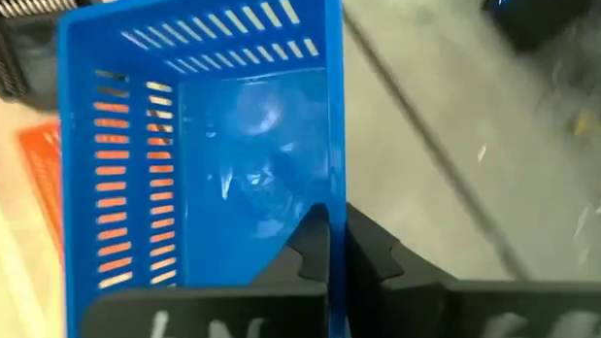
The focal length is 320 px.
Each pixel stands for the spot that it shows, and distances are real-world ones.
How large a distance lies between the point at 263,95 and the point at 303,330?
0.145 metres

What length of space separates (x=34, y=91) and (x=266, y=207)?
0.319 m

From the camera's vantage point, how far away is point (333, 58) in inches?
3.63

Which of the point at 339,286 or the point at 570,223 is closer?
the point at 339,286

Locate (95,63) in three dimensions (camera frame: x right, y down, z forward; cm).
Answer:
(-9.0, -4.6, 13.7)

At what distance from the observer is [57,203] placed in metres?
0.318

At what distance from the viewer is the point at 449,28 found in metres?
0.497

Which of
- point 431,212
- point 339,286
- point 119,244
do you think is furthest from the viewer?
point 431,212

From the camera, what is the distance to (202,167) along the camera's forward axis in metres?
0.174

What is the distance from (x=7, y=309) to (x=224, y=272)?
26.0 centimetres

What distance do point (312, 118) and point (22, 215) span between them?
327 millimetres

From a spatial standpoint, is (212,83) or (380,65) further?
(380,65)

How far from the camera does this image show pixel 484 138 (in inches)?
18.41

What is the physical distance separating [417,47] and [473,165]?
20.0 centimetres

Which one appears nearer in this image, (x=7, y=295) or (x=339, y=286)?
(x=339, y=286)

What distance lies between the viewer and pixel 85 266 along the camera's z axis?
128 millimetres

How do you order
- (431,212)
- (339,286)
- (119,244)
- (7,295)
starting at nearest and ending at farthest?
(339,286), (119,244), (7,295), (431,212)

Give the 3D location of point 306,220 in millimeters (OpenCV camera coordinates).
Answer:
(2, 15, 90)

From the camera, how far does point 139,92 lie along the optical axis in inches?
6.18

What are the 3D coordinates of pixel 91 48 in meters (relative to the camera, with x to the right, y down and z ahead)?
(-0.090, -0.052, 0.133)

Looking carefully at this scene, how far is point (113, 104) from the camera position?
0.143 metres

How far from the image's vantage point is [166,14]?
0.398 ft

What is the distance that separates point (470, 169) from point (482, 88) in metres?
0.128
